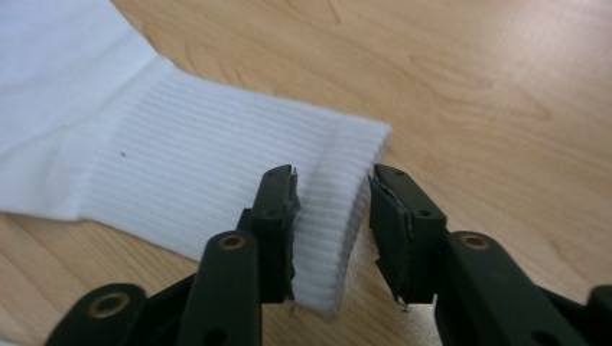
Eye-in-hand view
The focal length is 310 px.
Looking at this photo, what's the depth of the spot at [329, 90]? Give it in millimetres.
136 mm

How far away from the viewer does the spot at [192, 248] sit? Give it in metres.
0.100 m

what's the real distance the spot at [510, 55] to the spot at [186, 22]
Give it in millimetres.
153 mm

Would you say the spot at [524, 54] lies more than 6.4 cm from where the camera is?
yes

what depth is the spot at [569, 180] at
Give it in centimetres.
11.4 cm

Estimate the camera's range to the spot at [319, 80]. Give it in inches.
5.4 in

